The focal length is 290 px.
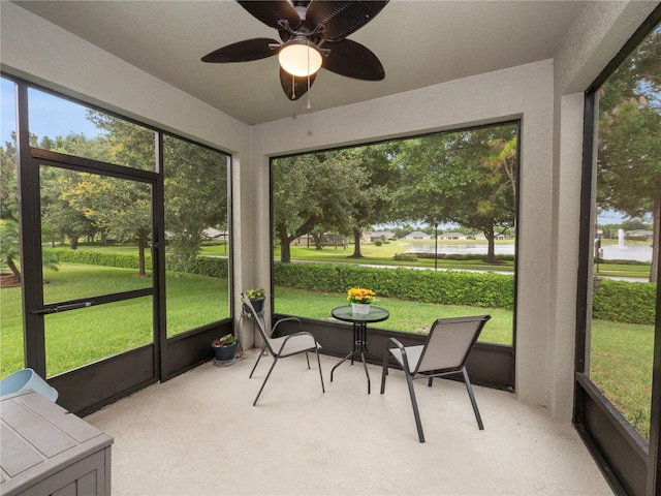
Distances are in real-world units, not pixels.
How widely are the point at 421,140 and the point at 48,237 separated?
11.8ft

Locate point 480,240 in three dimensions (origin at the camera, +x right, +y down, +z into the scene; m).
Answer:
(1.76, -0.09, 3.39)

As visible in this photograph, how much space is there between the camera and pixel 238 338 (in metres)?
3.67

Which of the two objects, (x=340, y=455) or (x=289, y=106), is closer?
(x=340, y=455)

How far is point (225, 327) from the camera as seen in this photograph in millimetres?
3588

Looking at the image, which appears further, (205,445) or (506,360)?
(506,360)

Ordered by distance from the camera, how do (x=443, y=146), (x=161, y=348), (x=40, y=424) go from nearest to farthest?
(x=40, y=424) < (x=161, y=348) < (x=443, y=146)

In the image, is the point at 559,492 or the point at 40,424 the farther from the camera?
the point at 559,492

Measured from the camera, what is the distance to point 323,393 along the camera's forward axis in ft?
8.54

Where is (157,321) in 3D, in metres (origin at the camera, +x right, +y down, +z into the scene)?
(-1.69, 0.72, 2.82)

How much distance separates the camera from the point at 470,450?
1895 mm

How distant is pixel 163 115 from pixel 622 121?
11.5ft

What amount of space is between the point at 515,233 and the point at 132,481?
3353 mm

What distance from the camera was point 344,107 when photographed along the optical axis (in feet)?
10.4

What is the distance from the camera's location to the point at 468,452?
6.16 feet

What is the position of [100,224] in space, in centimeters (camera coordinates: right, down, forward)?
(-196, -20, 246)

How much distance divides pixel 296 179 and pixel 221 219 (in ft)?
4.12

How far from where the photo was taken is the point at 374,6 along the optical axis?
3.93 ft

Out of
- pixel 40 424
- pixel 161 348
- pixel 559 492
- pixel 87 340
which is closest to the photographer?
pixel 40 424

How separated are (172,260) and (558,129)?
3.63m

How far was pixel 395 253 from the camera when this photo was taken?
3.93 m

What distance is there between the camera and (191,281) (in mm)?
3258

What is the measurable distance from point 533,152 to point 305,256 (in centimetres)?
293
